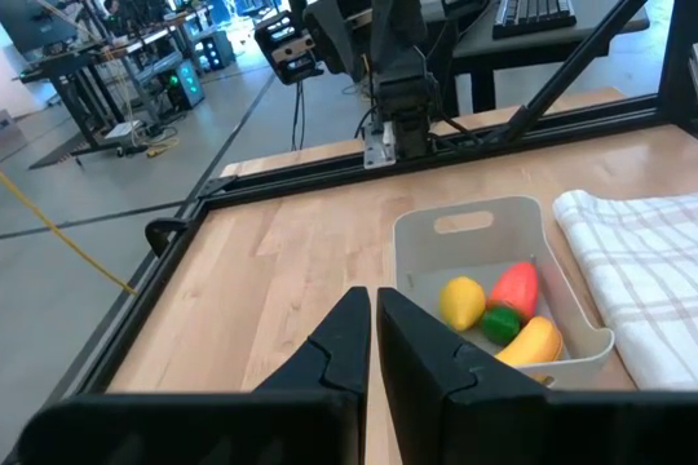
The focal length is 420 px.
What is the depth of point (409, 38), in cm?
33.9
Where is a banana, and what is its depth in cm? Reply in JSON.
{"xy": [535, 348], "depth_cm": 32.2}
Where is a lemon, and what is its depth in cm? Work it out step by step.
Pixel: (464, 295)
Opposite edges: (446, 287), (478, 318)
Size in pixels = √((478 − 446)² + (318 − 287)²) = 45 px
Real size ≈ 4.0 cm
Distance from the camera = focal length × real size ÷ size in pixels = 420 × 4.0 ÷ 45 = 37.3 cm
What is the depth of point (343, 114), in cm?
345.7
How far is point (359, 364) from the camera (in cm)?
6.6
